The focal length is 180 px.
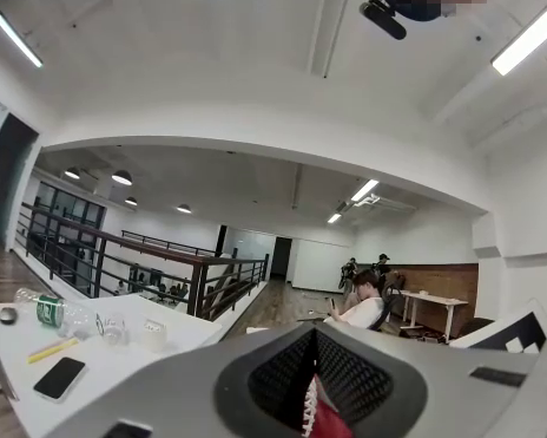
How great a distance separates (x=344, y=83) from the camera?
1.816 meters

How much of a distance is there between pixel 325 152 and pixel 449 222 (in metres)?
2.860

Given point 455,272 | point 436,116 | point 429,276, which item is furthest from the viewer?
point 429,276

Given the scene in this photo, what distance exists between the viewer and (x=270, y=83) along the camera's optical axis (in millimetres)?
1860

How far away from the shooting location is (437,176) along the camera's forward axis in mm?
1474

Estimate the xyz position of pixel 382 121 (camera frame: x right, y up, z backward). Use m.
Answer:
(1.200, 1.170, -1.668)

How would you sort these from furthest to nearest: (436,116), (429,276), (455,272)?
1. (429,276)
2. (455,272)
3. (436,116)

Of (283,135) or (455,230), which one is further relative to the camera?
(455,230)

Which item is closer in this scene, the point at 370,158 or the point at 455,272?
the point at 370,158

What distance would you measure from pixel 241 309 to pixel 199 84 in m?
3.371

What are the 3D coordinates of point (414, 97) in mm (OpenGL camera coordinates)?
(1747, 1675, -1625)

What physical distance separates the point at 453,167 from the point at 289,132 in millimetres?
2075

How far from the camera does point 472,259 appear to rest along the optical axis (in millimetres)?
1660

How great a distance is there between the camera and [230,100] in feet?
6.017

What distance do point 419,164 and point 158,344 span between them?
2.437 metres

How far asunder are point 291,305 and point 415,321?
9.288ft

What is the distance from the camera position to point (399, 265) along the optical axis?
3619 millimetres

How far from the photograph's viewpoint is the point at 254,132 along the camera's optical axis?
1694 mm

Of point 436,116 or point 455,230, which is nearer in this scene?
point 436,116

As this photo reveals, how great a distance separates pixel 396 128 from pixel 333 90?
2.884 feet

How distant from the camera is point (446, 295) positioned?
2.044 meters

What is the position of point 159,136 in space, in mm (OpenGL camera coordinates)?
(-1278, 908, -1789)

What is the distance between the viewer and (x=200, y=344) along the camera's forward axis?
546 millimetres
